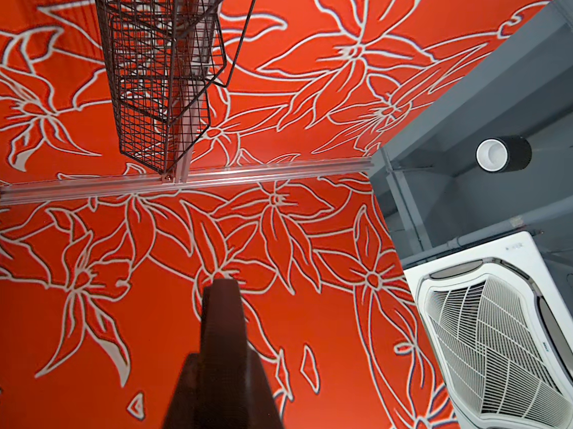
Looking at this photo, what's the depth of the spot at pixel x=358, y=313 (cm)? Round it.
Approximately 89 centimeters.
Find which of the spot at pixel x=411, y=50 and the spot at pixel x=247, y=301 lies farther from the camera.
The spot at pixel x=247, y=301.
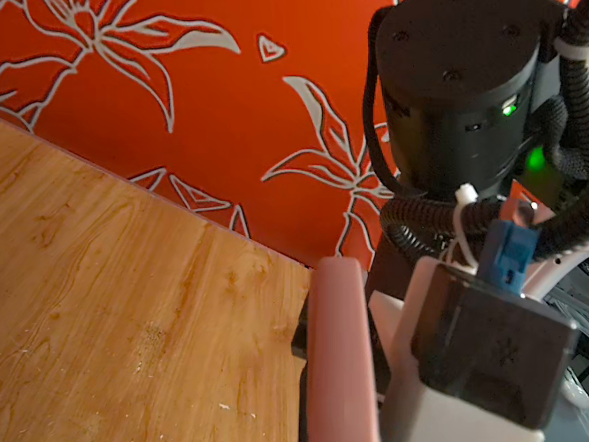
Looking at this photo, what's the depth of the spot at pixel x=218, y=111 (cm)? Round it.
Approximately 74 centimeters.
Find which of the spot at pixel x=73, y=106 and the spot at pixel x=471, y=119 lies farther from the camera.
The spot at pixel x=73, y=106.
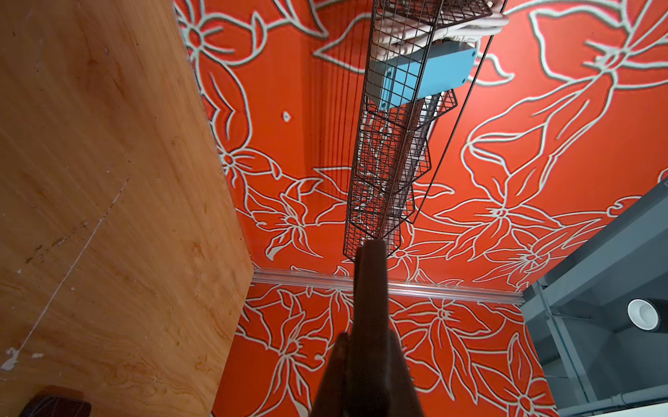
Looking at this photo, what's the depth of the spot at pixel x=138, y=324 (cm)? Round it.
Approximately 39 centimeters.
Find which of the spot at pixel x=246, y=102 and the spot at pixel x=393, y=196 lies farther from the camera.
The spot at pixel x=393, y=196.
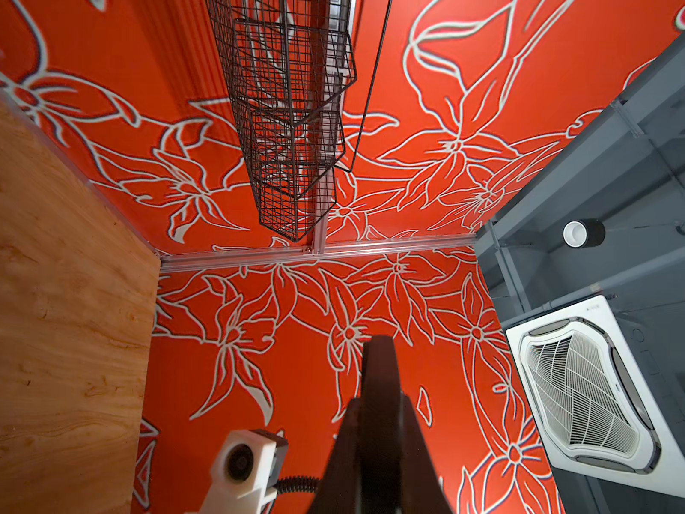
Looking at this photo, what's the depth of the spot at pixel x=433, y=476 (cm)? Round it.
Approximately 6 centimeters.
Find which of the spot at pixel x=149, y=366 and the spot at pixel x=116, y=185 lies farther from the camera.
The spot at pixel x=149, y=366.
